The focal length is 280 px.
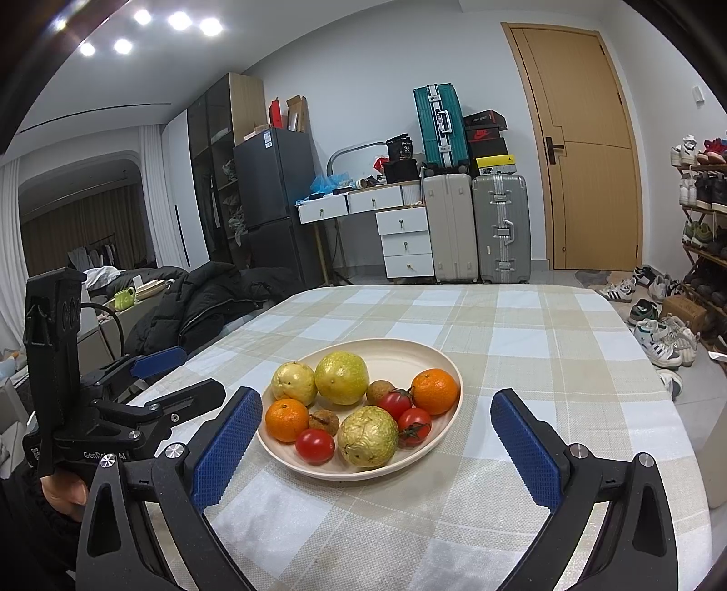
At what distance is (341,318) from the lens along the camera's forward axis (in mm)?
510

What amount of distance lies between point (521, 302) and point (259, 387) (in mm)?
439

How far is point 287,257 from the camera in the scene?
226.1cm

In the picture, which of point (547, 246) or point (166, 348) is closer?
point (166, 348)

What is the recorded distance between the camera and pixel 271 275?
3.390 feet

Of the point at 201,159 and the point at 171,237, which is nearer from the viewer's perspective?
the point at 201,159

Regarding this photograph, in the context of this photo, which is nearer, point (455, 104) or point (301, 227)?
point (455, 104)

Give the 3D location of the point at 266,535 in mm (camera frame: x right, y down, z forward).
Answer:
(-80, 160, 143)

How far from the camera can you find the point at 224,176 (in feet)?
7.518

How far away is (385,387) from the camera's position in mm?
260

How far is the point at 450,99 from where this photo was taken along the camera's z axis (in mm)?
1504

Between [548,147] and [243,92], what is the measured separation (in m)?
2.912

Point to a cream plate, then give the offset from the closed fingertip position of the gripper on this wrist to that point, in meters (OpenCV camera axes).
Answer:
(400,353), offset (0.028, 0.010, 0.210)

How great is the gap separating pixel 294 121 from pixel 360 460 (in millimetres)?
2821

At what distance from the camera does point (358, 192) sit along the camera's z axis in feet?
6.275

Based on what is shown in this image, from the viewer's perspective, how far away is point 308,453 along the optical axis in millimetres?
199

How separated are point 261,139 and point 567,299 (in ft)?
7.961

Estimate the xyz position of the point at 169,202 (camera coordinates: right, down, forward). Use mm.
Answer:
(-2641, -1436, 2621)
